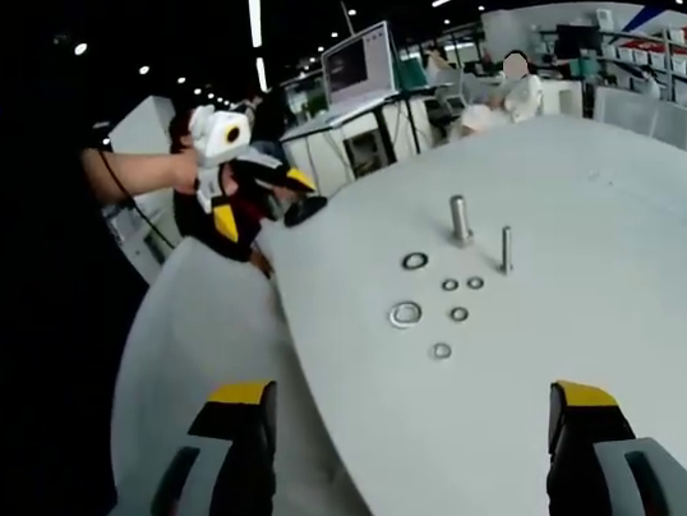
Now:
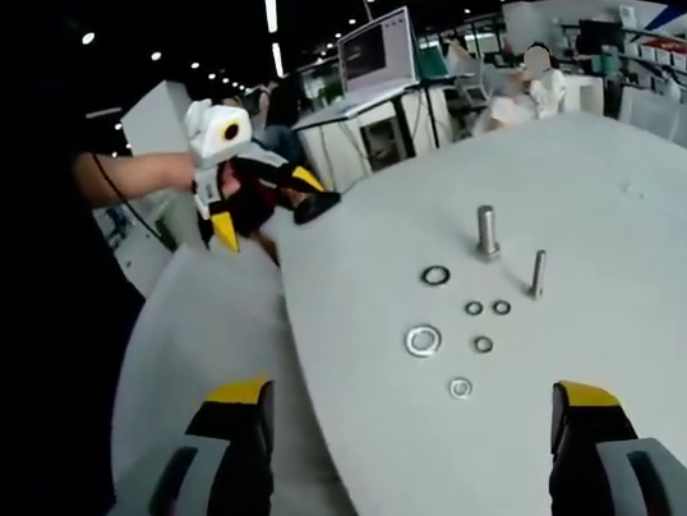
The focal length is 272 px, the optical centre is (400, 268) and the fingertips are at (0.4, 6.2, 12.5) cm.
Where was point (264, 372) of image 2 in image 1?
[265, 371]
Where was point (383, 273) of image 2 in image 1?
[368, 262]
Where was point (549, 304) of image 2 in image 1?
[519, 280]
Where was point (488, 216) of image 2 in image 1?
[460, 204]
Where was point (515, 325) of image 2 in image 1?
[488, 297]
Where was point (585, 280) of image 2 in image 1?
[553, 256]
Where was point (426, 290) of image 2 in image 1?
[407, 273]
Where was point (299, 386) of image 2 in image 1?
[298, 380]
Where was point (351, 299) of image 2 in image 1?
[340, 285]
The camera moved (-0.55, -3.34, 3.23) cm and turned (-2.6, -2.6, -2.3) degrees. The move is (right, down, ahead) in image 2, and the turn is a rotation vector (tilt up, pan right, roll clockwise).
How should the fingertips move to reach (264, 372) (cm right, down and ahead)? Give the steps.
Match in image 1: (265, 371)
Lens distortion: too large to triangulate
Depth by eye ≈ 26.7 cm
Right of the camera ≈ -15.4 cm
Down from the camera ≈ 11.9 cm
From the fingertips = (right, down, depth) - fingertips = (-15.4, 11.9, 26.7) - (0.4, 6.2, 12.5) = (-15.8, 5.7, 14.2) cm
Between the fingers? no
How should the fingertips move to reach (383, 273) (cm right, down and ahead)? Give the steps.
Match in image 1: (368, 262)
Lens distortion: small
Without the rotation = (368, 262) rotated by (2.6, 2.6, 2.3) degrees = (381, 249)
Parallax in y = 249 - 273 = -24 px
Pixels from centre = 249 - 268 = -19 px
Depth = (focal length × move down - pixels from centre × move ahead) / parallax = (272 × (-3.34) - (-19) × 3.23) / (-24) = (-908.48 - (-61.37)) / (-24) = -847.11 / (-24) = 35.3 cm
Right of the camera ≈ -2.1 cm
Down from the camera ≈ 0.8 cm
From the fingertips = (right, down, depth) - fingertips = (-2.1, 0.8, 35.3) - (0.4, 6.2, 12.5) = (-2.5, -5.4, 22.8) cm
Between the fingers? no
